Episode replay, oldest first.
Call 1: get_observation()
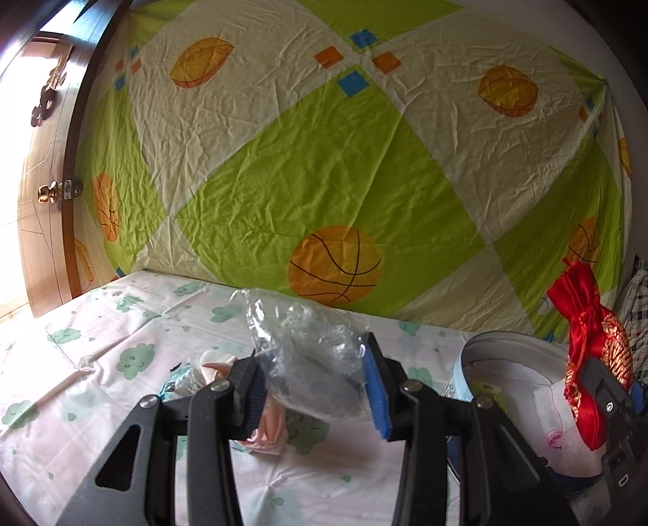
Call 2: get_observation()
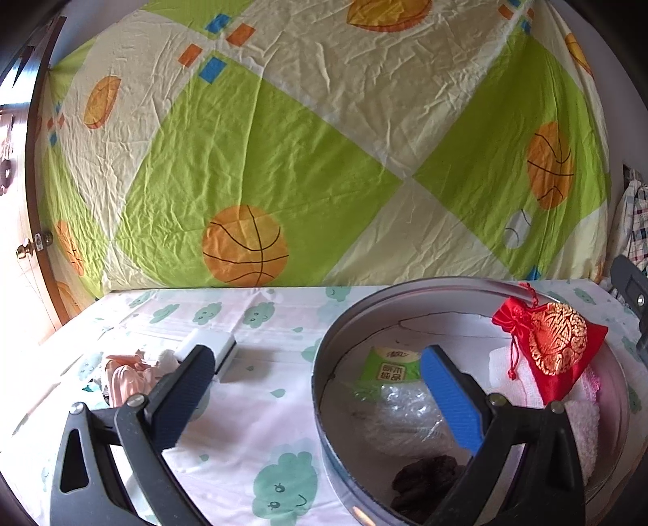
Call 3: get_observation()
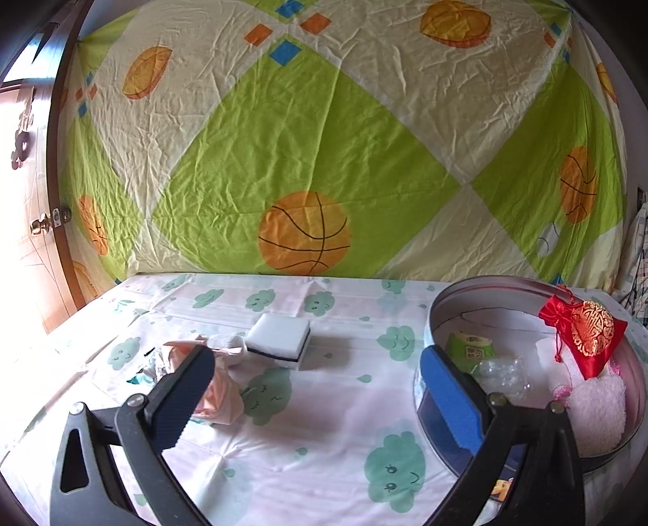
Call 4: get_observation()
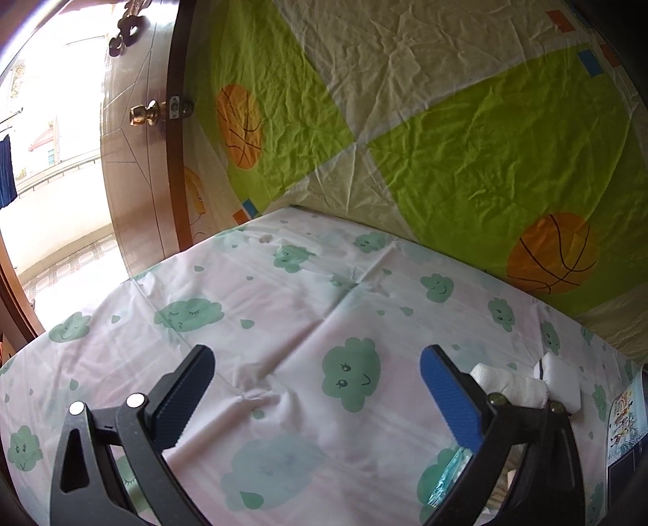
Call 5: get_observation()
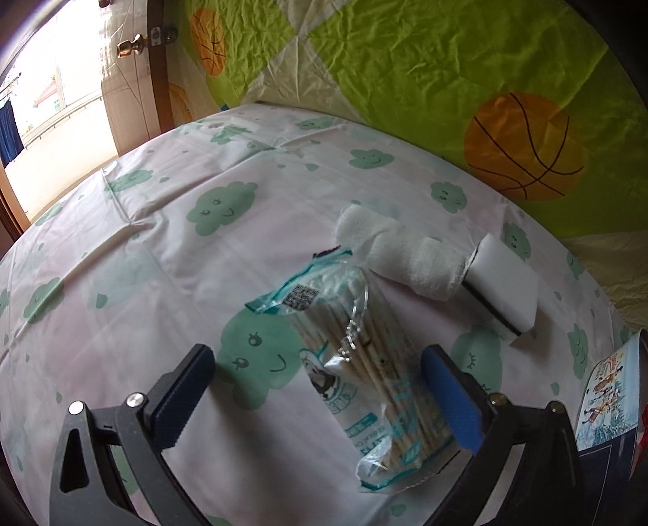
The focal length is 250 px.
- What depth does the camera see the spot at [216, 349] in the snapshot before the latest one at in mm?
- 177 mm
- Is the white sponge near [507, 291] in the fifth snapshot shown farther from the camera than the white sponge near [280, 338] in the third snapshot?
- nope
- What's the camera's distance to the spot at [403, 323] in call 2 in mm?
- 265 mm
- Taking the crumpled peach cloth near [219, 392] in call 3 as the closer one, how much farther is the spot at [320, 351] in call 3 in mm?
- 103 mm
